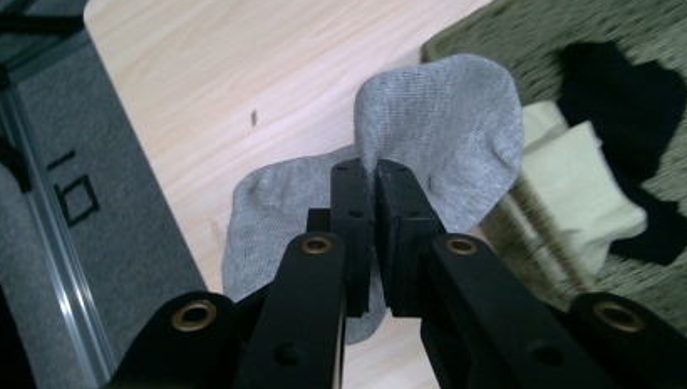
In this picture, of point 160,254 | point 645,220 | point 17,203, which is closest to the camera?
point 645,220

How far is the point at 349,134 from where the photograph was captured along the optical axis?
0.332 meters

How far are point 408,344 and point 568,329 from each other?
262mm

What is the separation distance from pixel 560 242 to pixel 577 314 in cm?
15.0

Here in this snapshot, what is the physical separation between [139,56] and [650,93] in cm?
45.7

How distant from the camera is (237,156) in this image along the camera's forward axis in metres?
0.342

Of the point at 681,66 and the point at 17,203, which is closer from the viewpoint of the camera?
the point at 681,66

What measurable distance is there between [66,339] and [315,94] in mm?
1114

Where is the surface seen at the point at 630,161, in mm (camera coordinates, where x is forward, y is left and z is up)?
(269, -215, 24)

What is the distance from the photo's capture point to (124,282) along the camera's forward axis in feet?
3.306

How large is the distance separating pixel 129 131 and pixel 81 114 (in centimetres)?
17.8

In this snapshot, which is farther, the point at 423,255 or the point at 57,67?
the point at 57,67

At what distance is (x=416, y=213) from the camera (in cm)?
8.7

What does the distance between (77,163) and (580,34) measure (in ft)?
4.126

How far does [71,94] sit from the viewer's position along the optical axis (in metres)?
1.110

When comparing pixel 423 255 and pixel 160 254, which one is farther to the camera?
pixel 160 254

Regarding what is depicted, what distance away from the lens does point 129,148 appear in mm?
1059

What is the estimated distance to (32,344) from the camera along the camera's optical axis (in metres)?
1.016

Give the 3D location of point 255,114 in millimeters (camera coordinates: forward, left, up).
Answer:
(346, 84, 76)

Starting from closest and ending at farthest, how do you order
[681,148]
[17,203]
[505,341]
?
1. [505,341]
2. [681,148]
3. [17,203]

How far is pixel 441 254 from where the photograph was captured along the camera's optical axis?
74 millimetres

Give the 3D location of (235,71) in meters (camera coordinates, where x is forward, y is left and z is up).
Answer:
(0.355, 0.106, 0.121)

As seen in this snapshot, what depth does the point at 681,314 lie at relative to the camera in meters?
0.277
